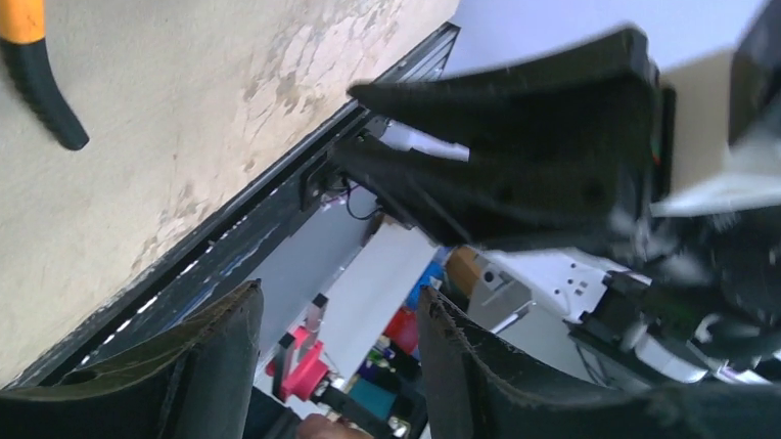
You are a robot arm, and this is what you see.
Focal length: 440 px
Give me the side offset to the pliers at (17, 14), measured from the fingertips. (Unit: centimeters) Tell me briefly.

For the pliers at (17, 14): 10.9 centimetres to the left.

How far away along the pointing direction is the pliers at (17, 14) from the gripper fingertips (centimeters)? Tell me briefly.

Approx. 6.9 centimetres.

